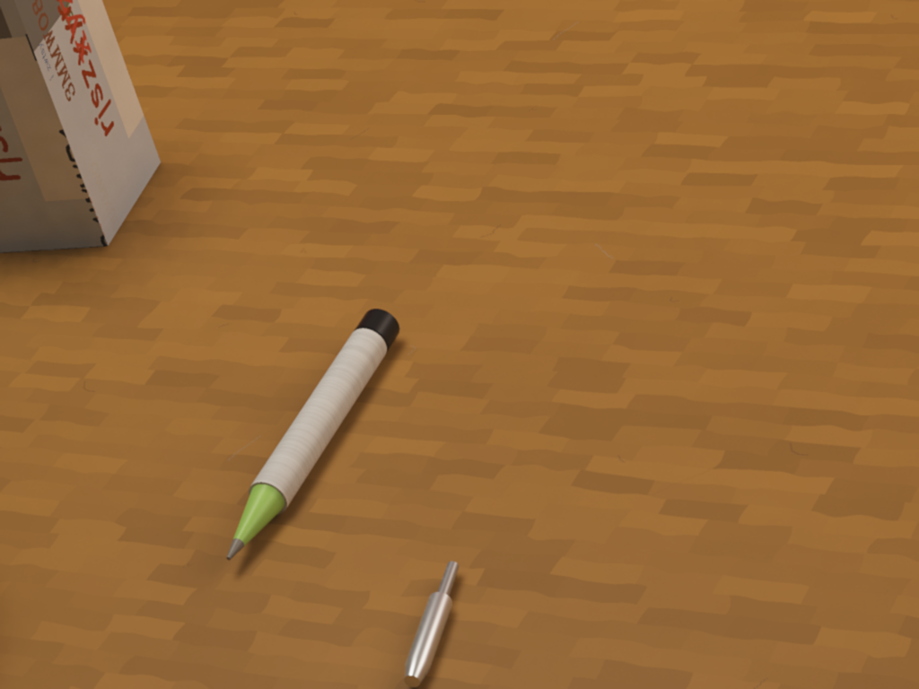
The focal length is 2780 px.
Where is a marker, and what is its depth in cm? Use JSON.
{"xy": [316, 424], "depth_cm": 97.8}
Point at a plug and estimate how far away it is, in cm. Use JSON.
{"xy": [430, 629], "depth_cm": 87.9}
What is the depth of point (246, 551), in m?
0.949
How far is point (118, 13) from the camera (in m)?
1.327
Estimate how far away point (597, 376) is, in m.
0.982
